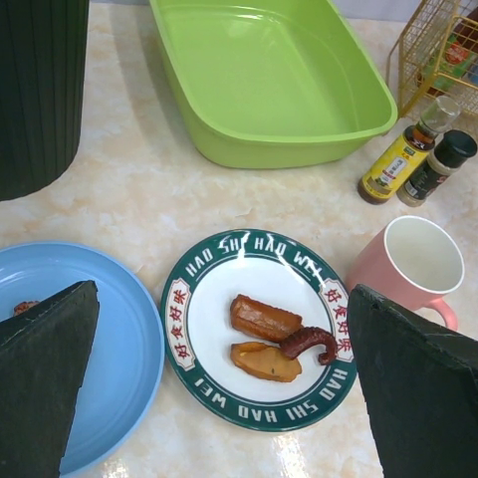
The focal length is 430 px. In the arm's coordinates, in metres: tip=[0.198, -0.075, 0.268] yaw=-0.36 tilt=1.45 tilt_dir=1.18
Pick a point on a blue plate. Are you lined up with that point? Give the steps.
Blue plate: at (27, 271)
Going straight down, the gripper lands at: (151, 425)
Gap right in the image ≈ -0.125 m
Gap up in the image ≈ 0.123 m
Image right, in the arm's axes = (cos(yaw), sin(yaw)) = (cos(-0.36), sin(-0.36)) = (0.936, -0.352)
Image up, in the arm's axes = (-sin(yaw), cos(yaw)) = (0.352, 0.936)
Move = gap right × image right + gap up × image up = -0.125 × (0.936, -0.352) + 0.123 × (0.352, 0.936) = (-0.074, 0.159) m
Target = tip + move = (0.198, -0.075) + (-0.074, 0.159) = (0.124, 0.084) m
Length of the move = √((-0.074)² + 0.159²) = 0.175 m
Lined up (within 0.02 m)? 0.175 ≥ 0.02, so no
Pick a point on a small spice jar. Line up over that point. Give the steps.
Small spice jar: at (455, 148)
Going straight down, the gripper lands at: (151, 425)
Gap right in the image ≈ 0.310 m
Gap up in the image ≈ 0.287 m
Image right, in the arm's axes = (cos(yaw), sin(yaw)) = (cos(-0.36), sin(-0.36)) = (0.936, -0.352)
Image up, in the arm's axes = (-sin(yaw), cos(yaw)) = (0.352, 0.936)
Move = gap right × image right + gap up × image up = 0.310 × (0.936, -0.352) + 0.287 × (0.352, 0.936) = (0.391, 0.160) m
Target = tip + move = (0.198, -0.075) + (0.391, 0.160) = (0.589, 0.085) m
Length of the move = √(0.391² + 0.160²) = 0.422 m
Lined up to begin with (within 0.02 m)? 0.422 ≥ 0.02, so no
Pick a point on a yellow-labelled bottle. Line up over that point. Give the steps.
Yellow-labelled bottle: at (411, 146)
Going straight down, the gripper lands at: (151, 425)
Gap right in the image ≈ 0.254 m
Gap up in the image ≈ 0.281 m
Image right, in the arm's axes = (cos(yaw), sin(yaw)) = (cos(-0.36), sin(-0.36)) = (0.936, -0.352)
Image up, in the arm's axes = (-sin(yaw), cos(yaw)) = (0.352, 0.936)
Move = gap right × image right + gap up × image up = 0.254 × (0.936, -0.352) + 0.281 × (0.352, 0.936) = (0.337, 0.174) m
Target = tip + move = (0.198, -0.075) + (0.337, 0.174) = (0.535, 0.099) m
Length of the move = √(0.337² + 0.174²) = 0.379 m
Lined up to begin with (within 0.02 m)? 0.379 ≥ 0.02, so no
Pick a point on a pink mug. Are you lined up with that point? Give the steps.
Pink mug: at (417, 249)
Going straight down, the gripper lands at: (151, 425)
Gap right in the image ≈ 0.245 m
Gap up in the image ≈ 0.162 m
Image right, in the arm's axes = (cos(yaw), sin(yaw)) = (cos(-0.36), sin(-0.36)) = (0.936, -0.352)
Image up, in the arm's axes = (-sin(yaw), cos(yaw)) = (0.352, 0.936)
Move = gap right × image right + gap up × image up = 0.245 × (0.936, -0.352) + 0.162 × (0.352, 0.936) = (0.286, 0.065) m
Target = tip + move = (0.198, -0.075) + (0.286, 0.065) = (0.484, -0.010) m
Length of the move = √(0.286² + 0.065²) = 0.293 m
Lined up (within 0.02 m)? 0.293 ≥ 0.02, so no
